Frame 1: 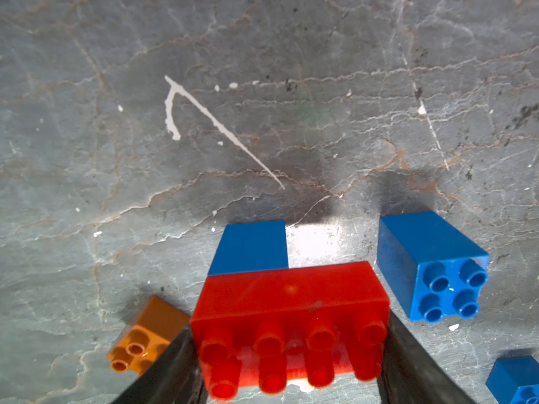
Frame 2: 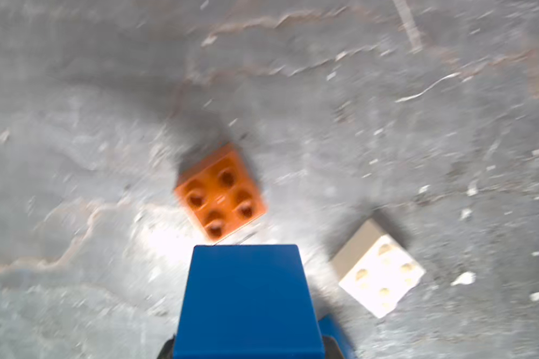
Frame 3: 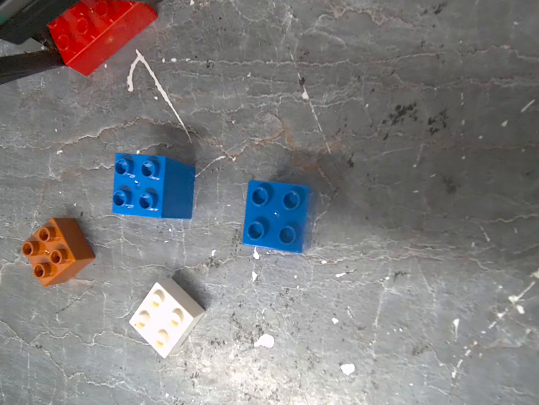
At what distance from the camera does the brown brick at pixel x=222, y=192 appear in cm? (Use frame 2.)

15.8 centimeters.

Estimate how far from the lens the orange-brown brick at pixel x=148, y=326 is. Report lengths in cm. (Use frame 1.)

12.3 centimeters.

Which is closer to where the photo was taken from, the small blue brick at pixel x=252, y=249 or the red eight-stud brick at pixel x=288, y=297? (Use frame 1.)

The red eight-stud brick.

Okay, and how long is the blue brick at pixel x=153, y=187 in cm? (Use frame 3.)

4.5 centimeters.

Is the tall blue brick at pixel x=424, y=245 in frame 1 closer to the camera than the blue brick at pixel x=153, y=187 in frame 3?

Yes.

